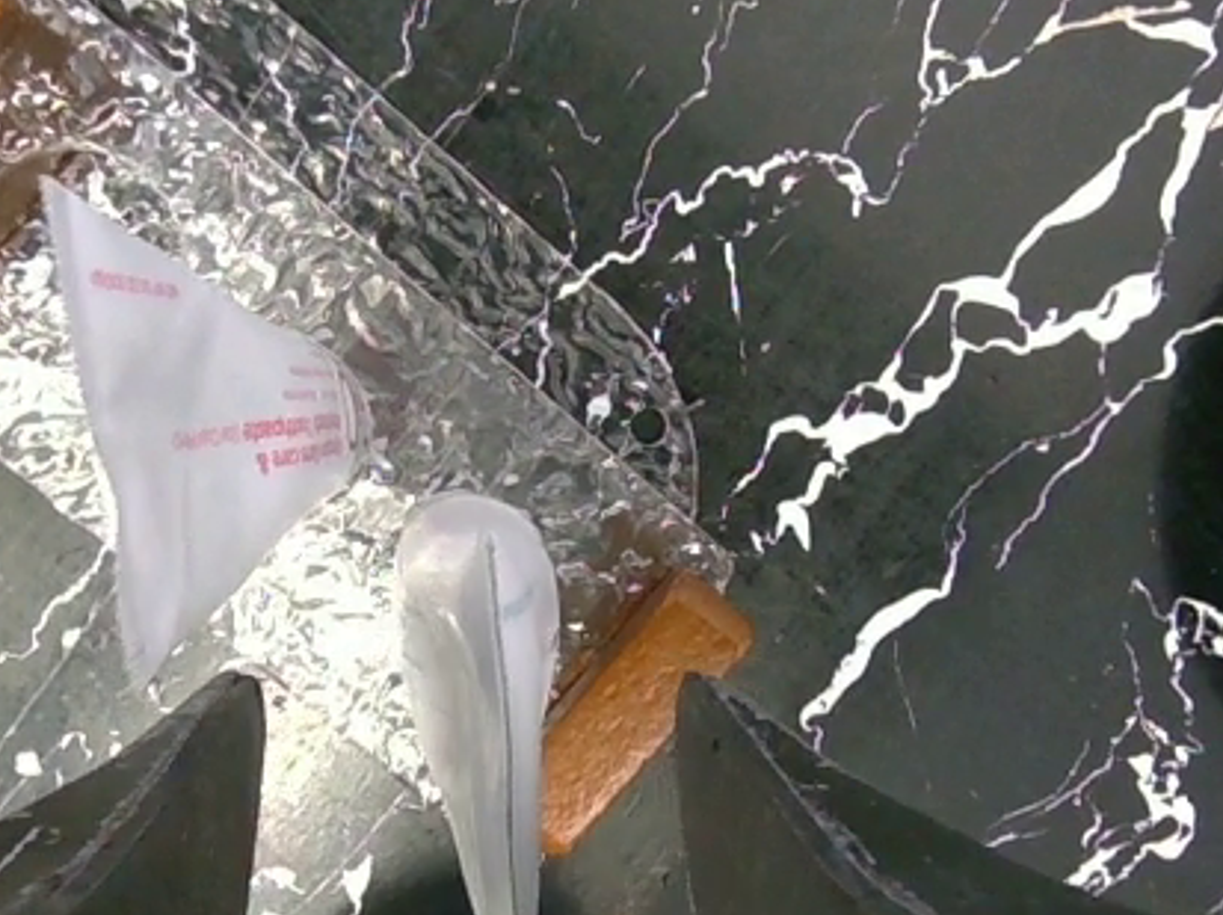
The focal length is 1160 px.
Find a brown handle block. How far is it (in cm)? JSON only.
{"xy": [611, 721], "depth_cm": 21.5}
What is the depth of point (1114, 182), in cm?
27.9
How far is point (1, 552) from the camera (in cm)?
29.1
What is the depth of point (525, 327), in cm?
28.1
